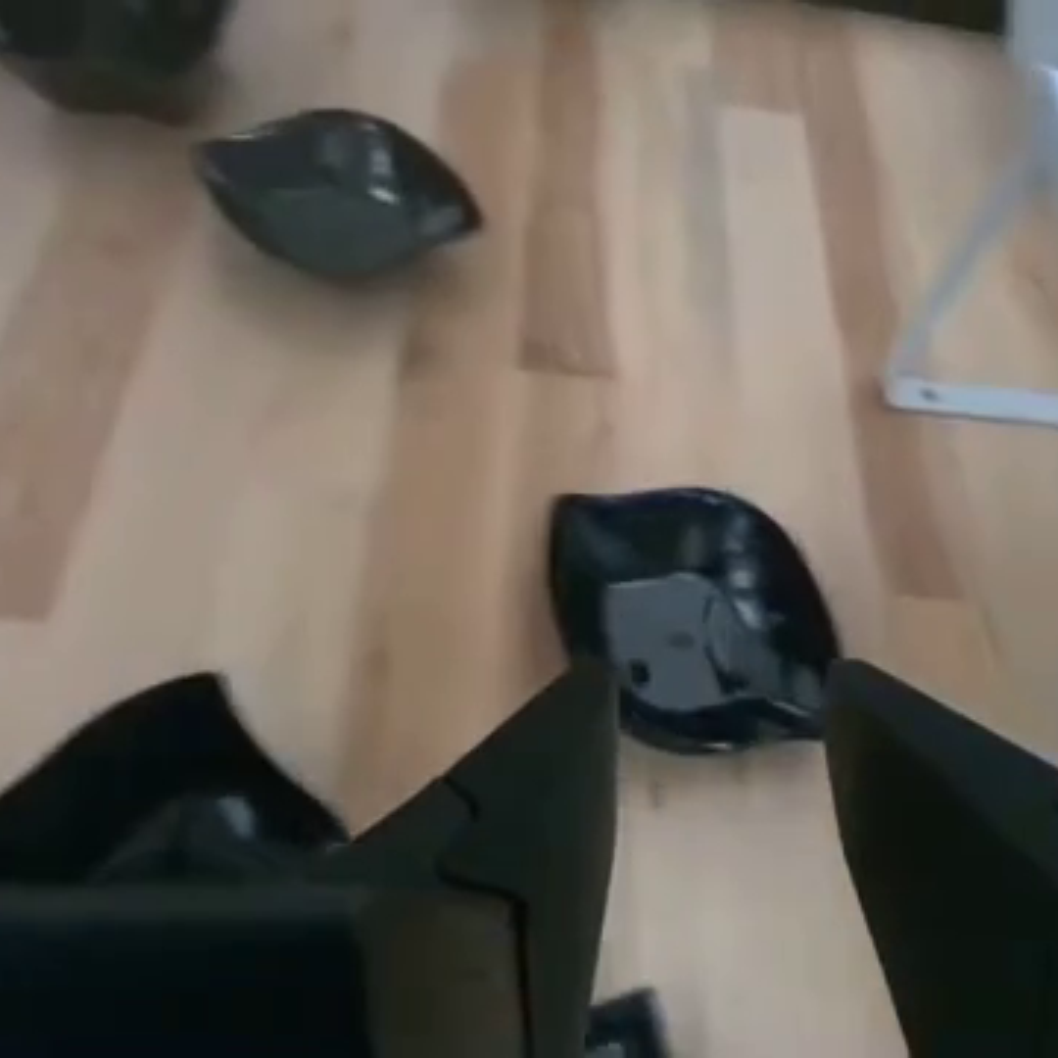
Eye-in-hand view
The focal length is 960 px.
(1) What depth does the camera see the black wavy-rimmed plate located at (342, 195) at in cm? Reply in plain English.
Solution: The z-distance from the camera to the black wavy-rimmed plate located at (342, 195) is 36 cm.
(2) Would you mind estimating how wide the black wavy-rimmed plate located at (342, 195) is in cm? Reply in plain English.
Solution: The black wavy-rimmed plate located at (342, 195) measures 8 cm across.
